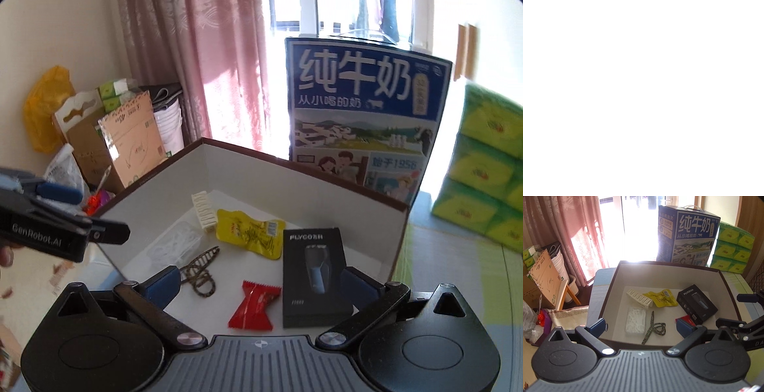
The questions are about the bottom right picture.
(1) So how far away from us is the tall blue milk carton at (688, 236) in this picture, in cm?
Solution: That's 29.4 centimeters.
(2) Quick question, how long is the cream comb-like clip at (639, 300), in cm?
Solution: 8.8 centimeters.
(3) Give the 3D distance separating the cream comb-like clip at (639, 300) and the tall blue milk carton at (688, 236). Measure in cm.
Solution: I'd say 24.9 centimeters.
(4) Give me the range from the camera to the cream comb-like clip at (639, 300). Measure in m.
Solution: It's roughly 0.329 meters from the lens.
